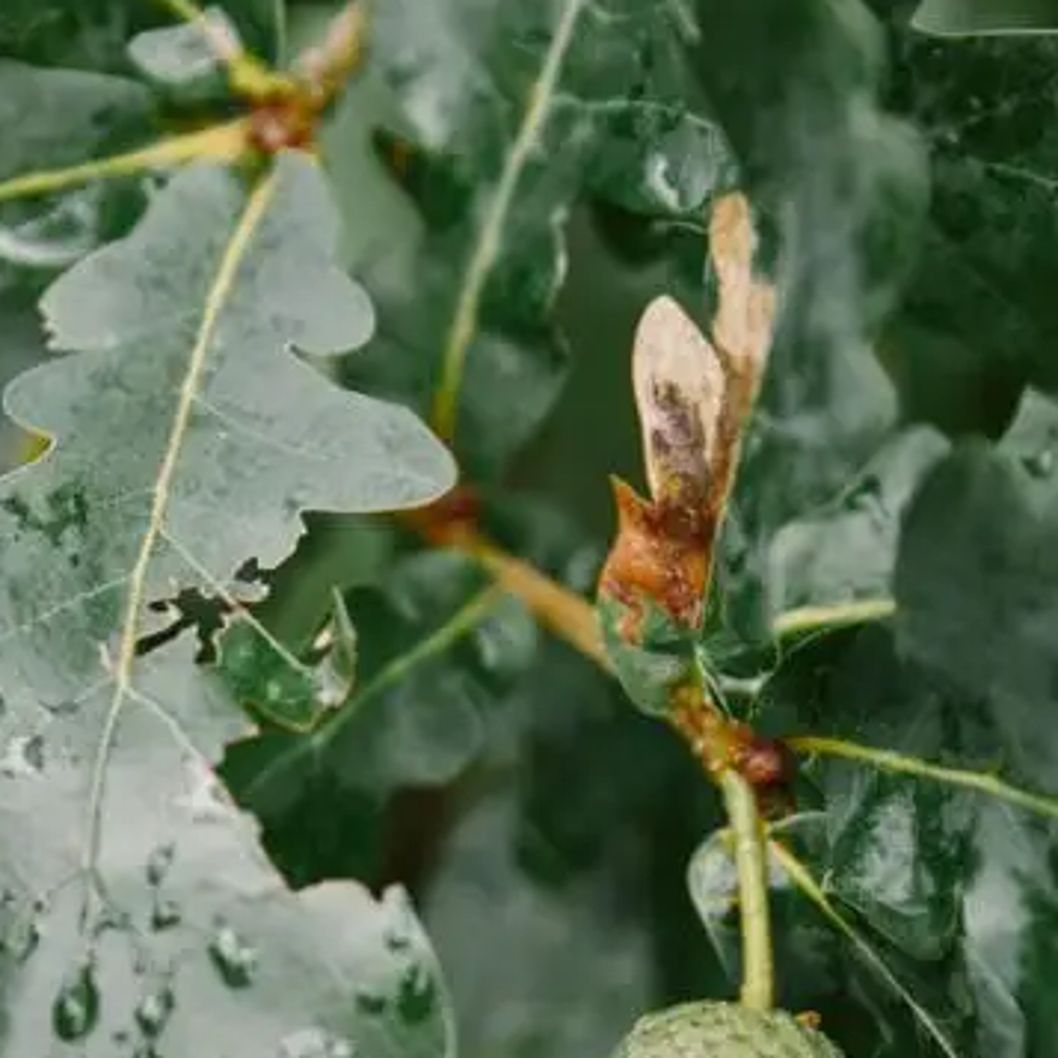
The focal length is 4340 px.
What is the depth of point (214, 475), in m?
0.26
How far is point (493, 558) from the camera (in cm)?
28.2
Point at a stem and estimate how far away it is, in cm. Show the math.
Location: (751, 884)
Edges: (739, 774), (760, 1009)
Size in pixels = √((760 − 739)² + (1009 − 774)²) = 236 px
True size ≈ 1.4 cm
Depth = focal length × true size ÷ size in pixels = 4340 × 1.4 ÷ 236 = 25.7 cm
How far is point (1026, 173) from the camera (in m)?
0.28
